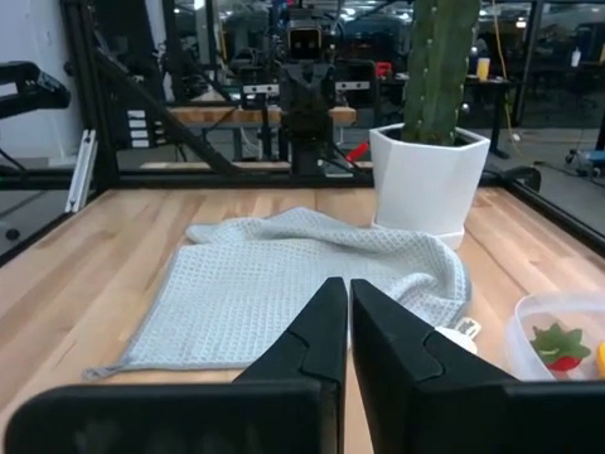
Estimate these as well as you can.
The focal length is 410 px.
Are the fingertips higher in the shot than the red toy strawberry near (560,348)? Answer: Yes.
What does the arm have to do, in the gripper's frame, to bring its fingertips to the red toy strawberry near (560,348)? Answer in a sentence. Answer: In the end effector's own frame, reaching the red toy strawberry near (560,348) takes a move of 0.178 metres right, 0.146 metres down and 0.167 metres forward.
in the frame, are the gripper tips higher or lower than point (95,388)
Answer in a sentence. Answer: In the frame, the gripper tips appear higher than point (95,388).
